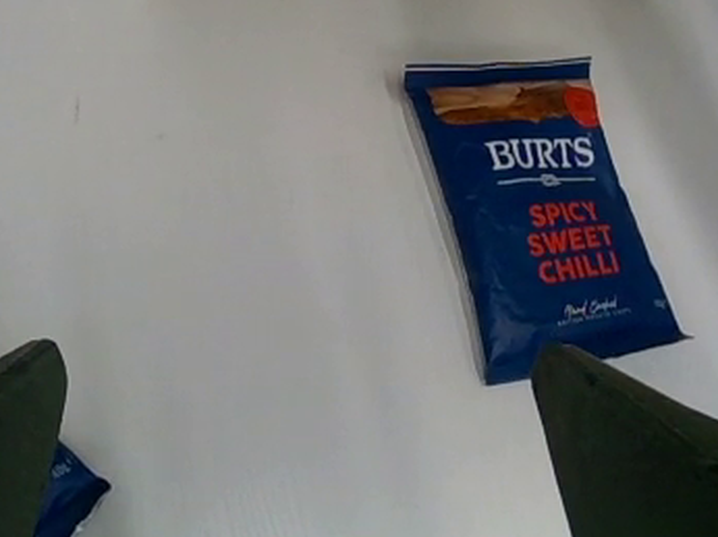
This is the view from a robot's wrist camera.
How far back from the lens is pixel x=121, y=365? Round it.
39 cm

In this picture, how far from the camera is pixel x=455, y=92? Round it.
49 cm

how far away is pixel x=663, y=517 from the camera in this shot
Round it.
10 cm

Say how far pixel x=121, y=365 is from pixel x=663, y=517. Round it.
33 cm

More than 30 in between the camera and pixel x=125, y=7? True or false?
False

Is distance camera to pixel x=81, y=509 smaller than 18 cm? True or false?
False

